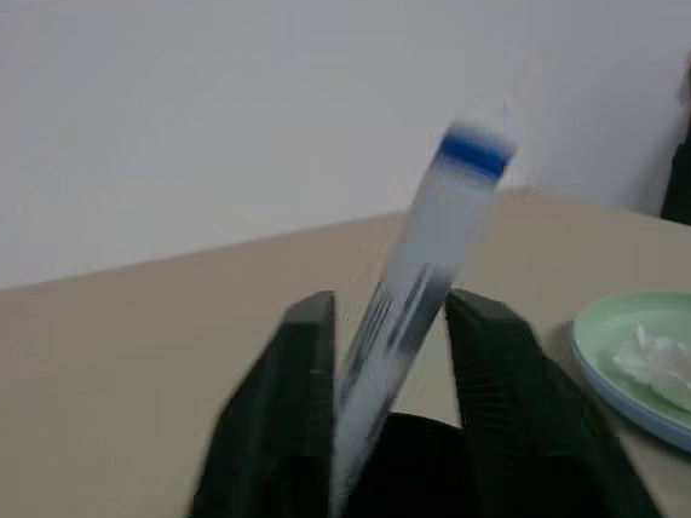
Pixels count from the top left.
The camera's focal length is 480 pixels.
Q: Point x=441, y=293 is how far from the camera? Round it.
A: 10 cm
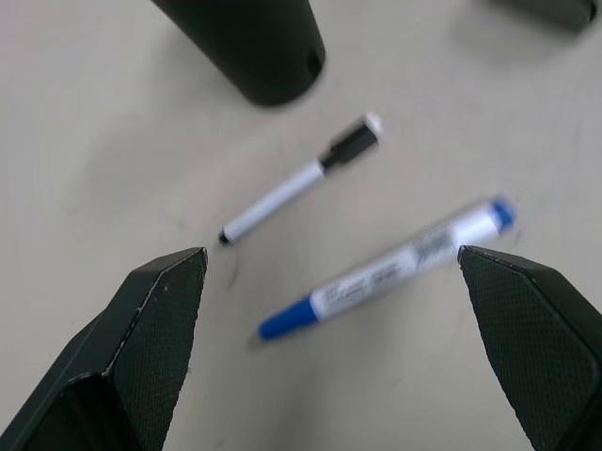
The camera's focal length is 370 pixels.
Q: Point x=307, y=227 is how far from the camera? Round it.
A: 20 cm
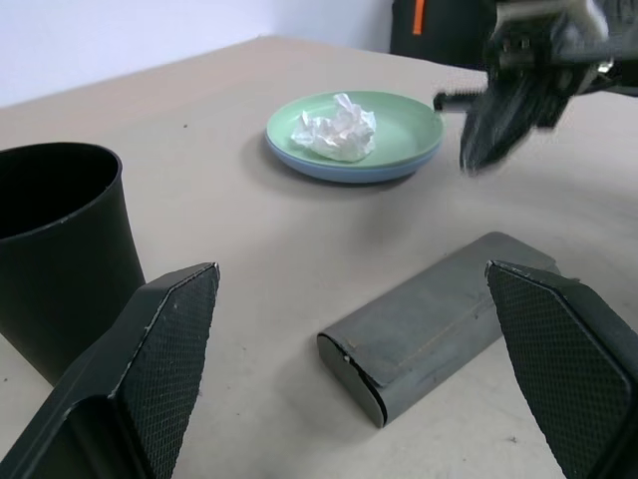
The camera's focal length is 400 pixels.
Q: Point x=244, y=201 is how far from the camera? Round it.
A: 36 cm
